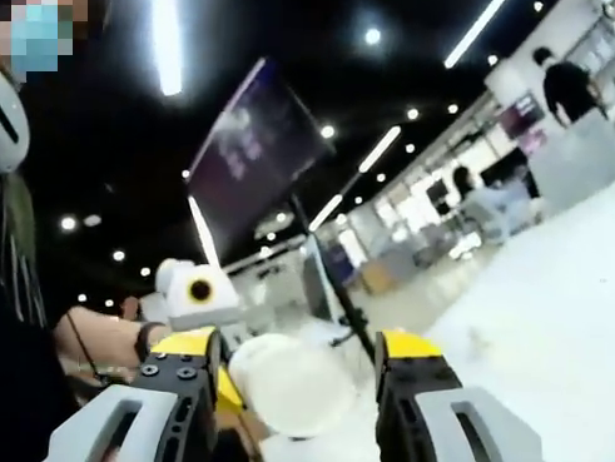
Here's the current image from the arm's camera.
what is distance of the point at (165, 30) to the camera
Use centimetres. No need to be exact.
Close to 101 centimetres.
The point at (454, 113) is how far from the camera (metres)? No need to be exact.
About 4.33 metres.
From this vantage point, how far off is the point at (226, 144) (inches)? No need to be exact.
The point at (226, 144) sits about 30 inches away.
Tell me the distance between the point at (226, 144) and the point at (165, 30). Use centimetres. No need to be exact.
approx 103 centimetres
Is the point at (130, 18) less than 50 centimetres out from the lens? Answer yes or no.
No
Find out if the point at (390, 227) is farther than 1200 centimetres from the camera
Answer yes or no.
No
